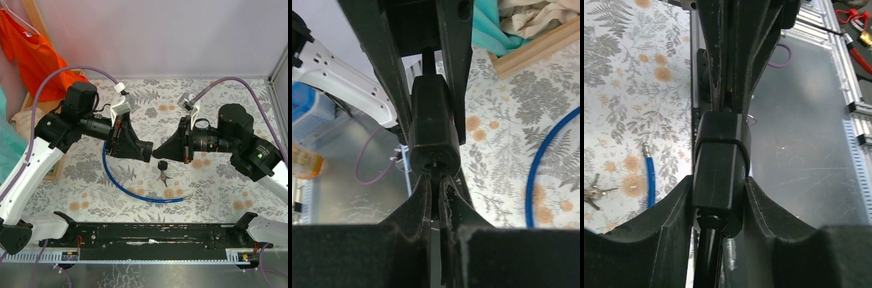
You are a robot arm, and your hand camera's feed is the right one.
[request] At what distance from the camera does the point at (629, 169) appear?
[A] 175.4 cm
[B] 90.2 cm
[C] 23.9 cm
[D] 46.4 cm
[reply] [D] 46.4 cm
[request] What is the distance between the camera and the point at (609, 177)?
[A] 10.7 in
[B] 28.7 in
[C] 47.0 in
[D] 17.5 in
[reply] [D] 17.5 in
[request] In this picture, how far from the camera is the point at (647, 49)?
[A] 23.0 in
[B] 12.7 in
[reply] [A] 23.0 in
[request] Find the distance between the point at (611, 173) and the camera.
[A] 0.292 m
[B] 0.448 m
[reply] [B] 0.448 m
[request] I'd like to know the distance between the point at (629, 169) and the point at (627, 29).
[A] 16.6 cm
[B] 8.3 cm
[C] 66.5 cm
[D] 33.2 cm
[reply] [D] 33.2 cm
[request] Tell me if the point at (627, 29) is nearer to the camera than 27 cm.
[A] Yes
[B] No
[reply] [B] No
